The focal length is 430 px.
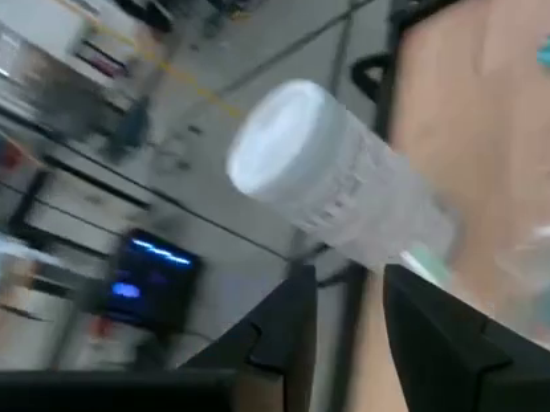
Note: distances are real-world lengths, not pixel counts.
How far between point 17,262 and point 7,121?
40.33 inches

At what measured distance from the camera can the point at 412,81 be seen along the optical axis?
1.885 ft

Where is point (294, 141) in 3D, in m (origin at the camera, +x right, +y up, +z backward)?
(0.015, 0.047, -0.309)

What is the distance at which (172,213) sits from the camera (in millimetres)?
3376

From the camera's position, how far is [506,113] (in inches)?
17.06

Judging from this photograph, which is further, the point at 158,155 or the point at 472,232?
the point at 158,155

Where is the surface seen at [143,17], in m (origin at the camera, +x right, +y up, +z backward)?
(-1.425, 2.058, -4.776)

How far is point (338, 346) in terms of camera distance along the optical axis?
1.456 ft

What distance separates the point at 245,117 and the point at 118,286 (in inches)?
59.57

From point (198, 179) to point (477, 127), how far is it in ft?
9.79

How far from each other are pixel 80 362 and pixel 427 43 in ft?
8.77

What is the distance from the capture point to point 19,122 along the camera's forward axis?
2.87 meters

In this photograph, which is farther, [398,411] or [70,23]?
[70,23]

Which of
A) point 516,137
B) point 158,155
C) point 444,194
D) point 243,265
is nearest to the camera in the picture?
point 516,137

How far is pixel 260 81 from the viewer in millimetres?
3298

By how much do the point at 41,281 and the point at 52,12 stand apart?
2.80 meters

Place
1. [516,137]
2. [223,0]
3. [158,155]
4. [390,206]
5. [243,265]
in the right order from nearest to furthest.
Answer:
[390,206] < [516,137] < [243,265] < [158,155] < [223,0]

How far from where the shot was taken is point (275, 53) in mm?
3322

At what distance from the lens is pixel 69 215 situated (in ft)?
10.39

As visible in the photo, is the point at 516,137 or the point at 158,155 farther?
the point at 158,155

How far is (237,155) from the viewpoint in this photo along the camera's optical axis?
0.36 meters

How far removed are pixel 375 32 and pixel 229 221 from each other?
1381 millimetres

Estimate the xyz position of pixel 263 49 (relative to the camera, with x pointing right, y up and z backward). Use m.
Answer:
(-0.094, 1.296, -3.564)
